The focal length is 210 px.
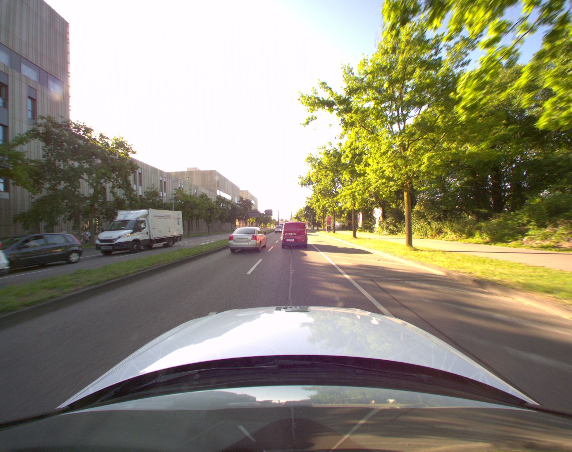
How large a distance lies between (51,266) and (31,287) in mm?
6399

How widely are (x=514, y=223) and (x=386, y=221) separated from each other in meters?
12.3

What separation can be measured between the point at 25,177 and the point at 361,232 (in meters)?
33.6

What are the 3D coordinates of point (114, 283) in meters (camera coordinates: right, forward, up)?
(-4.36, 5.31, -1.45)

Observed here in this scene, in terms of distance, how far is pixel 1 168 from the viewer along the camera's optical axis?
14544mm

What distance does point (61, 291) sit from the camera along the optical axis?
14.1 feet

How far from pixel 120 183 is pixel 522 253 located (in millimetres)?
30907

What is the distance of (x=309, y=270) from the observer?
7.24 metres

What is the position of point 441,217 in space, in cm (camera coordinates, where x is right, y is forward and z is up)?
(1309, 1849, 65)

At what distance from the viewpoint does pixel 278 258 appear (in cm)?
989

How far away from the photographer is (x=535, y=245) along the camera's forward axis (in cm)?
991

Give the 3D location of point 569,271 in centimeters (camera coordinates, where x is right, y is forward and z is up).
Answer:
(744, 570, -122)

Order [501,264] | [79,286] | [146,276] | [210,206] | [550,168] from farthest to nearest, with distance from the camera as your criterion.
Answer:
1. [210,206]
2. [550,168]
3. [501,264]
4. [146,276]
5. [79,286]

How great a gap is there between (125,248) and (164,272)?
8.57 metres

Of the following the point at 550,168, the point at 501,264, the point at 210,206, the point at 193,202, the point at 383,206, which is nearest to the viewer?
the point at 501,264

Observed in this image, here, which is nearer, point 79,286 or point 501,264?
point 79,286

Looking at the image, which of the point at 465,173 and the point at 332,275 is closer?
the point at 332,275

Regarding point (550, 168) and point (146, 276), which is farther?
point (550, 168)

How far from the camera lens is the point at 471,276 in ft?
18.5

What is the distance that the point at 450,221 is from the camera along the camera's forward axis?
57.9 feet

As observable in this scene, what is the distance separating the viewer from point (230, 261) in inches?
357

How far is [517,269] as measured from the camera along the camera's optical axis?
20.6 feet

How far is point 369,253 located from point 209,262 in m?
7.82
